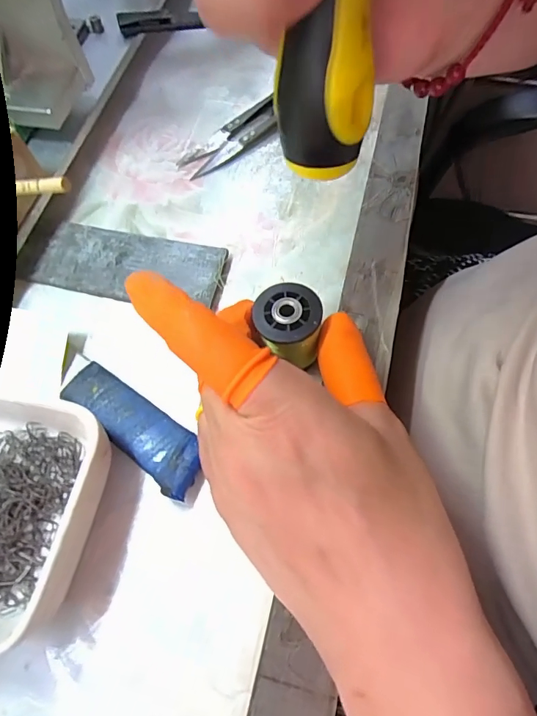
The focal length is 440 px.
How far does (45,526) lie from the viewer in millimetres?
163

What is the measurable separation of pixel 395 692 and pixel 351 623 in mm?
18

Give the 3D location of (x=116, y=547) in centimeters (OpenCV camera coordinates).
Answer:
(-5.9, 7.3, 16.8)

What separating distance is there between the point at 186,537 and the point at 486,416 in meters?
0.136

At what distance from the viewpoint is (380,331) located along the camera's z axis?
0.649ft

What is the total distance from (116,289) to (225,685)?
0.553 feet

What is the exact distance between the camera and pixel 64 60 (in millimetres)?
220

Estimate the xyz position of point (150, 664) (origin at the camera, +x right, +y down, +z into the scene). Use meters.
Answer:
(-0.040, 0.105, 0.150)

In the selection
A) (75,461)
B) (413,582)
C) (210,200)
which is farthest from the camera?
(210,200)

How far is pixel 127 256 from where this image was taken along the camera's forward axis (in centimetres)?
22.1

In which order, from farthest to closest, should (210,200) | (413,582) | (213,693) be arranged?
(210,200) → (213,693) → (413,582)

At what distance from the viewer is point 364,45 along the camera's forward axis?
0.115 meters

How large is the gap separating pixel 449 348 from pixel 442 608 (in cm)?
13.5

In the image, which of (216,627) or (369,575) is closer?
(369,575)

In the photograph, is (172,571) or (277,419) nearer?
(277,419)

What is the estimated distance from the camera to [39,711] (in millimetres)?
146

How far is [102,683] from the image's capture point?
0.148m

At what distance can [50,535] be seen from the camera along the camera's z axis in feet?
0.531

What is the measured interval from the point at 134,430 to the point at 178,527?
0.137 feet

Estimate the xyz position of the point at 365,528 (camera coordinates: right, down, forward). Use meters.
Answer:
(0.027, 0.047, 0.119)

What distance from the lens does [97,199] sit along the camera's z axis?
0.245m

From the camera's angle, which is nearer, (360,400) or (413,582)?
(413,582)

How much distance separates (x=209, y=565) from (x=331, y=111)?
0.514 feet
